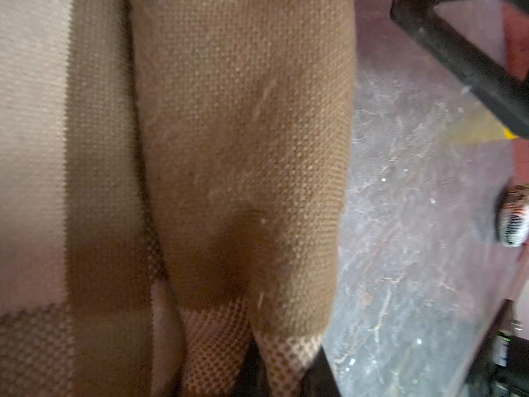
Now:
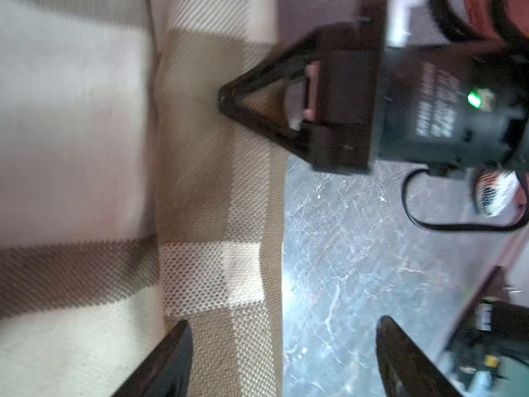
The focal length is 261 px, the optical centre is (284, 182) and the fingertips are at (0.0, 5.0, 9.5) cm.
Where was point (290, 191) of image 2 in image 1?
[360, 163]
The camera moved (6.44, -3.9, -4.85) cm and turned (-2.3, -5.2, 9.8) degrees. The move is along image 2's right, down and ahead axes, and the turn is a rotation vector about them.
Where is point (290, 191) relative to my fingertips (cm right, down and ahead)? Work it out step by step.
Same point in image 1: (360, 163)
Lens distortion: small
With the camera's turn undone = (360, 163) rotated by (2.3, 5.2, -9.8) degrees = (381, 137)
Shift in x = 381 - 290 = 91 px
Pixels from centre = 381 - 284 = 97 px
Depth = (focal length × move right - pixels from centre × move ahead) / shift = (261 × 6.44 - 97 × (-4.85)) / 91 = (1680.84 - (-470.45)) / 91 = 2151.29 / 91 = 23.6 cm
Right of the camera = (x - centre x) × depth / focal length = (290 - 284) × 23.6 / 261 = 0.5 cm
Down from the camera = (y - centre y) × depth / focal length = (191 - 182) × 23.6 / 261 = 0.8 cm
From the fingertips = (right, down, depth) - fingertips = (0.5, 0.8, 23.6) - (0.0, 5.0, 9.5) = (0.5, -4.2, 14.1) cm
Is that point where the fingertips would close? no
